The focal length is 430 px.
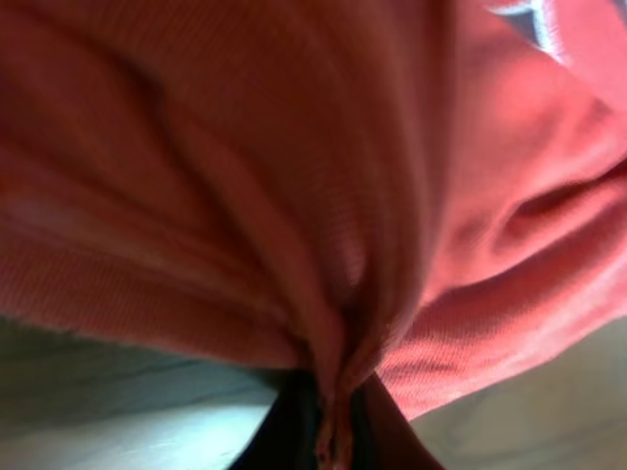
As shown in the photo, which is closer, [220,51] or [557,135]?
[220,51]

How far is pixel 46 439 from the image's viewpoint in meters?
0.078

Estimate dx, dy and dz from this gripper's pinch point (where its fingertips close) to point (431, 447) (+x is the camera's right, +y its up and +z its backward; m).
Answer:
(0.033, -0.031, -0.033)

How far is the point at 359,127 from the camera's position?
0.258ft

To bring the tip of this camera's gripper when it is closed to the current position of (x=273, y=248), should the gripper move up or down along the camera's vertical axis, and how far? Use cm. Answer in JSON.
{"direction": "up", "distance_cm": 3.1}

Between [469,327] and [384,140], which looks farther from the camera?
[469,327]

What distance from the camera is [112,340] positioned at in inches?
2.98

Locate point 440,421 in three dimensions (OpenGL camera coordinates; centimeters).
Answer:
(3.8, -5.5, -12.4)

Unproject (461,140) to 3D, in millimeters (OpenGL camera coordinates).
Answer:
(31, 20, -88)

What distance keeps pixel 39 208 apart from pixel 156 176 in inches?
0.69

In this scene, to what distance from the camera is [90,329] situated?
0.074 m

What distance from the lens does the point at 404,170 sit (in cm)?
8.5

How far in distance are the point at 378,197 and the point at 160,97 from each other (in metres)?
0.043

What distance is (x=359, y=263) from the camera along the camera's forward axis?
0.295ft

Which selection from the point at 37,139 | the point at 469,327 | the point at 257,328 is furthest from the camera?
the point at 469,327

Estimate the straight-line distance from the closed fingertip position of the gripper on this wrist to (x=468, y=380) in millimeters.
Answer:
48

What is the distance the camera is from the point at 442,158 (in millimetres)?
89

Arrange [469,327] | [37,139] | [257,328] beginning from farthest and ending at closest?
1. [469,327]
2. [257,328]
3. [37,139]

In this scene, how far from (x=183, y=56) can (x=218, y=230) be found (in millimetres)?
30

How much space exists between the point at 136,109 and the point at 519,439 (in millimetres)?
158

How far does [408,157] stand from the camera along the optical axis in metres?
0.084

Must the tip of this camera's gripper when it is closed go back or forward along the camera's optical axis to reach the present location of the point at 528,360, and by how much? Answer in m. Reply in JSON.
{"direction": "forward", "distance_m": 0.032}

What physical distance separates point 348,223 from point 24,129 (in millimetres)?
56

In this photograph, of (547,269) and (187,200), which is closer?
(187,200)

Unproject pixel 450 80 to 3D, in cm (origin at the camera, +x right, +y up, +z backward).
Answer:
(2.7, 3.0, -8.2)

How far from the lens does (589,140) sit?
0.098 m

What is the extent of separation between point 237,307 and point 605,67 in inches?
3.69
